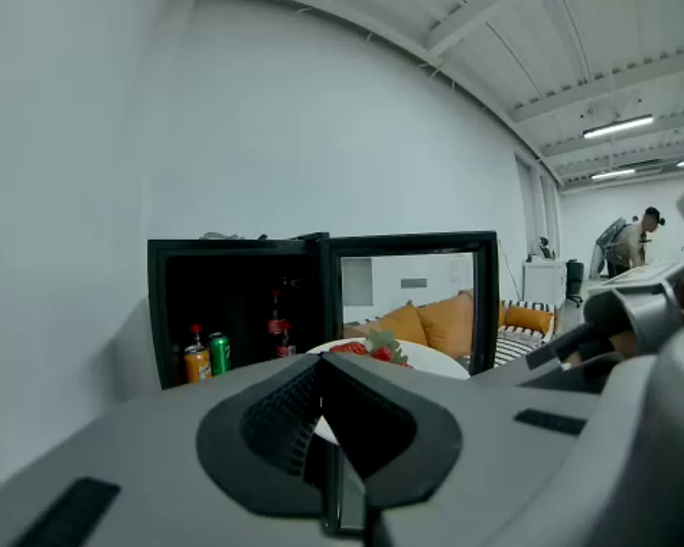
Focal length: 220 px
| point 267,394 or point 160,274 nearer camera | point 267,394 |
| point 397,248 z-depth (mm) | 443 |
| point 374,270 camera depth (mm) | 481 |
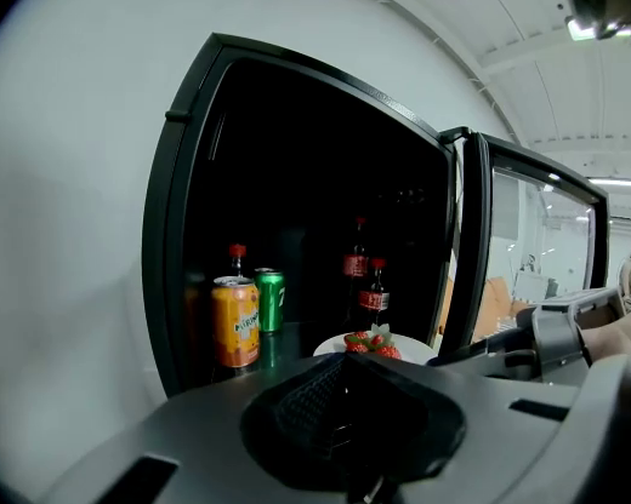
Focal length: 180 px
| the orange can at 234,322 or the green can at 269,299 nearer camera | orange can |
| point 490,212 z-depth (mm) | 184 |
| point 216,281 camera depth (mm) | 215 |
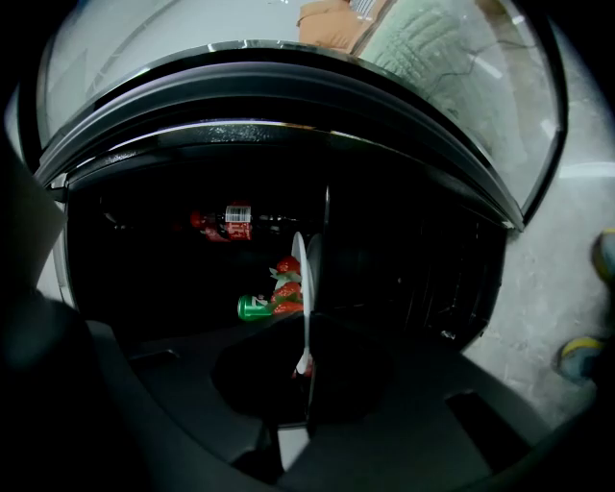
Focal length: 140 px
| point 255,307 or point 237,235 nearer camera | point 237,235 |
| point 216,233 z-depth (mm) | 217 |
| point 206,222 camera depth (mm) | 176 |
